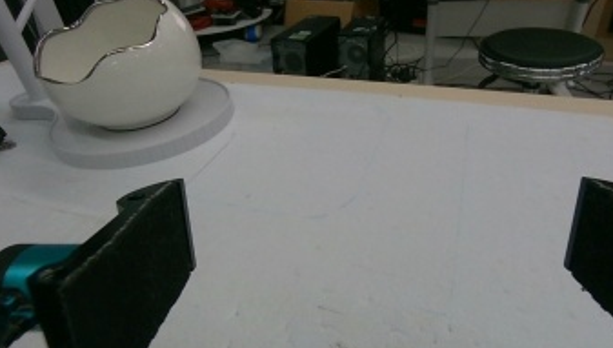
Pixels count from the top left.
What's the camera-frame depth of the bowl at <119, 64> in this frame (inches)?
The depth is 12.1 inches.

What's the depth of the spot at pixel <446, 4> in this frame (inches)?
The depth is 69.2 inches.

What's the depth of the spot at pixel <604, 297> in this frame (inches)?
The depth is 3.2 inches.

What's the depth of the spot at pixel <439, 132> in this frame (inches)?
The depth is 13.4 inches.

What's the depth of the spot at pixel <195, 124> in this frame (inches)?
The depth is 14.1 inches.

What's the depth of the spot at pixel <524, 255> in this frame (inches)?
The depth is 8.6 inches.

